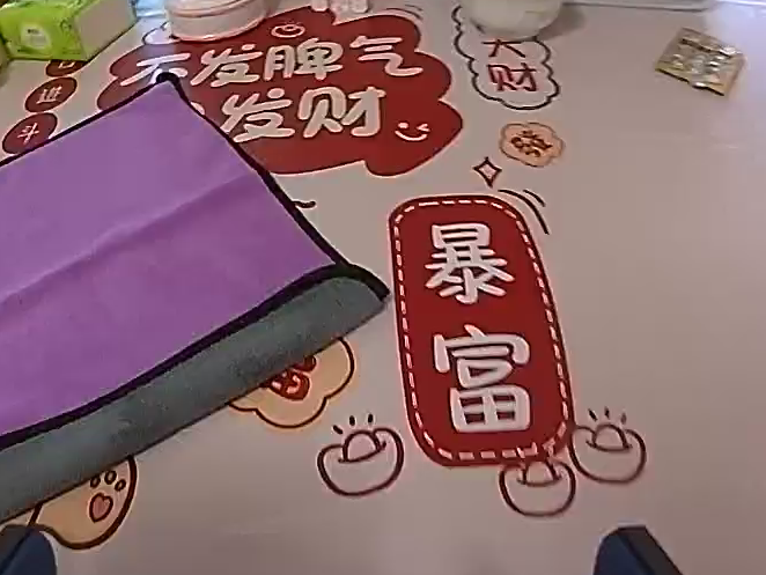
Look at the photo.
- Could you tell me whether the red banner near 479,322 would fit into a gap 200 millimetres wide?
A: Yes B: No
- A
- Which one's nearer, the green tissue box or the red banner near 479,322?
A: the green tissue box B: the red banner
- B
